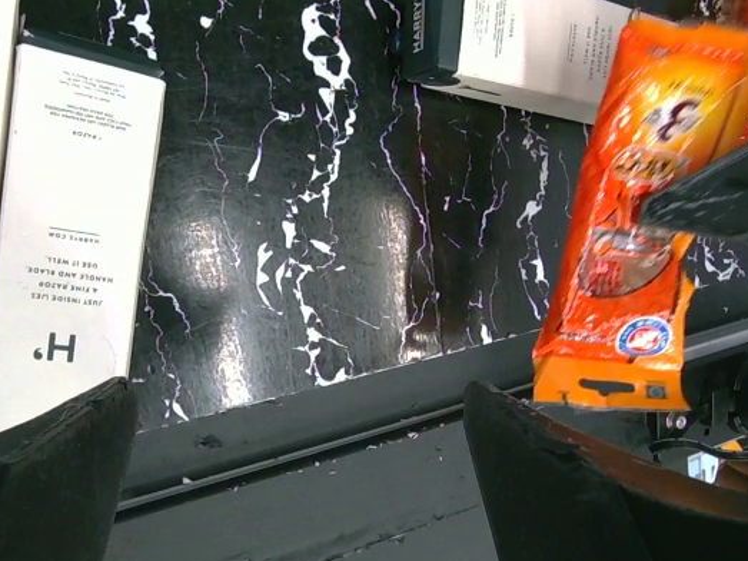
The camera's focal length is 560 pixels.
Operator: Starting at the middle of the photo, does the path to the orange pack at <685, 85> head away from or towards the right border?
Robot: Towards.
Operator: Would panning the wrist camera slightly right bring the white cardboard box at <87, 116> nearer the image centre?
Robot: No.
